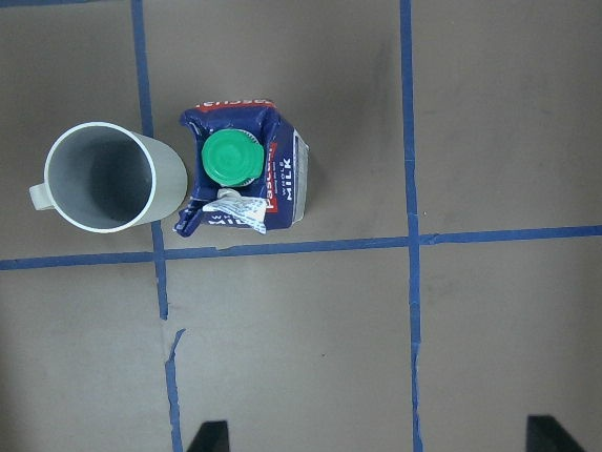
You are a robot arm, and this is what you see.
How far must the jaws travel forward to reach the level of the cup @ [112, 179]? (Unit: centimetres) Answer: 30.6
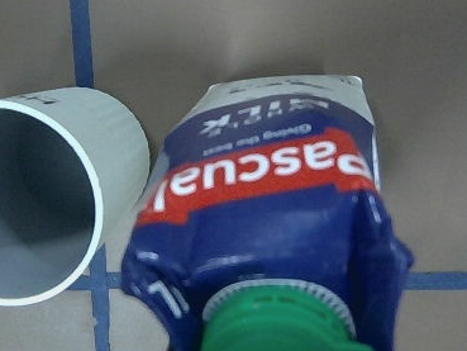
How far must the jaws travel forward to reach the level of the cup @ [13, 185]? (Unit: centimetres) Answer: 15.5
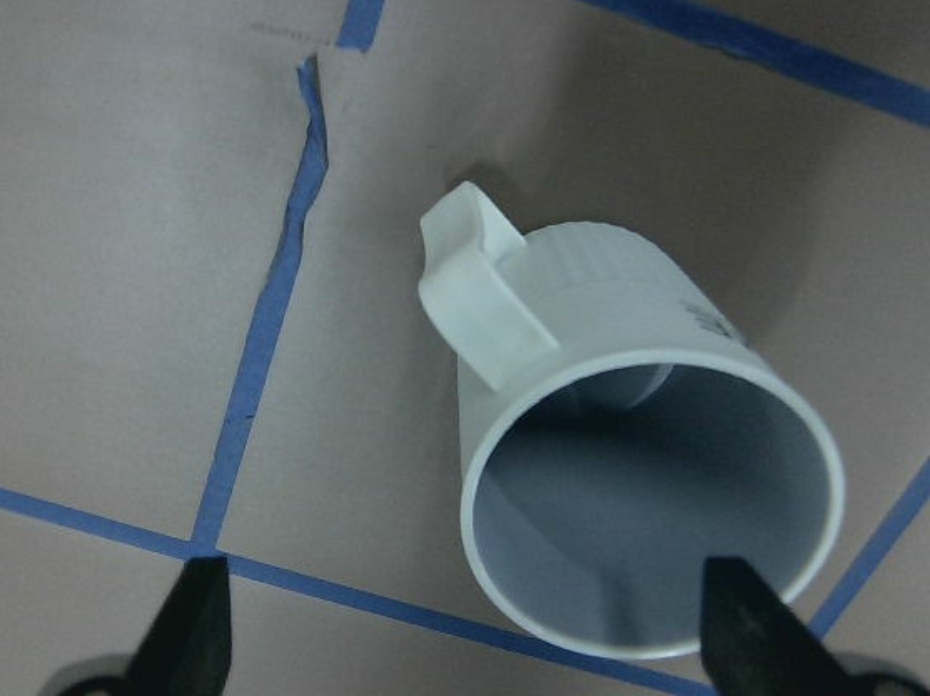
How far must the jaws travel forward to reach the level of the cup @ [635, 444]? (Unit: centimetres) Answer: 6.3
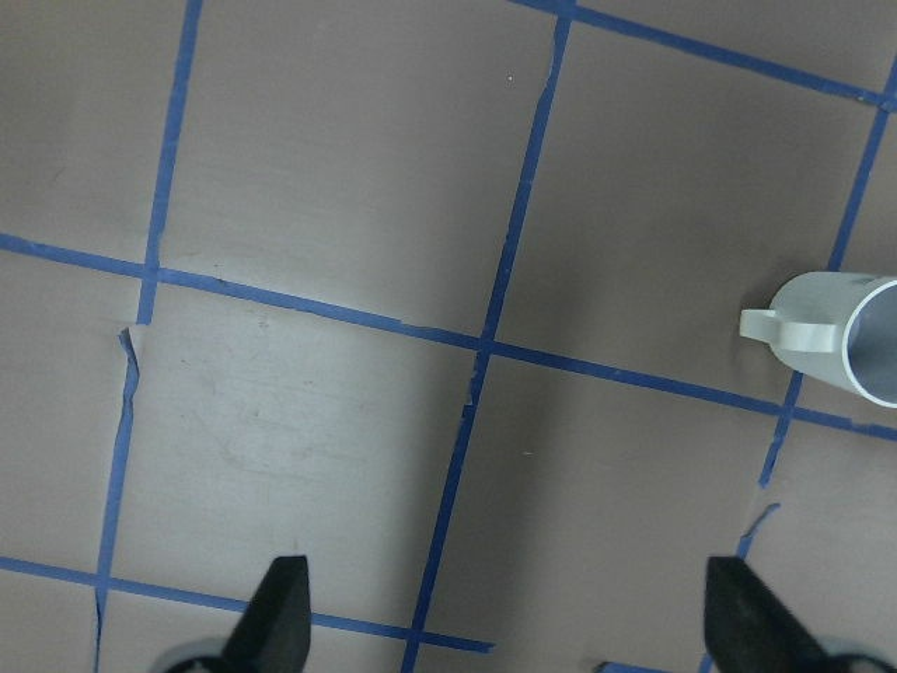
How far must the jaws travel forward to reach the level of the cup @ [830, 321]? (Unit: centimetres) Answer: 24.7
